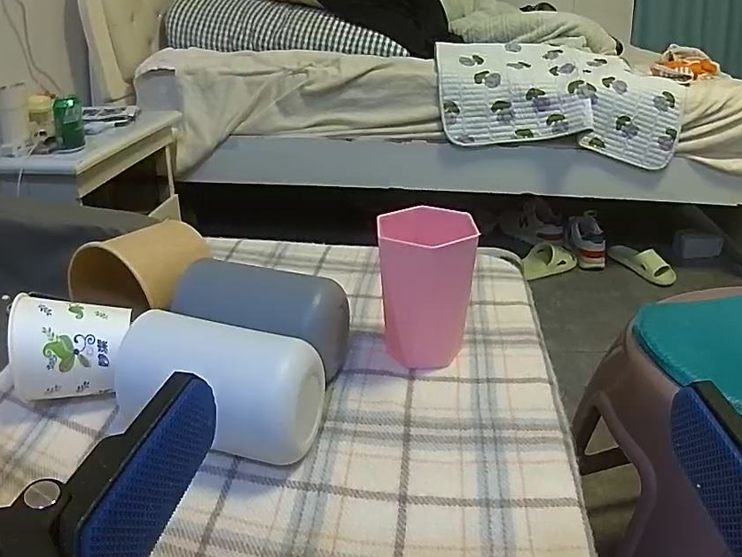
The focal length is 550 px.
Is the pink cup @ (425, 287) small enough across to fit a 3 centimetres opening? Write 1 for yes and 0 for no.
0
how long is the thing, the pink cup @ (425, 287)
11.0 centimetres
distance camera the plaid tabletop @ (410, 513)
24.4 centimetres
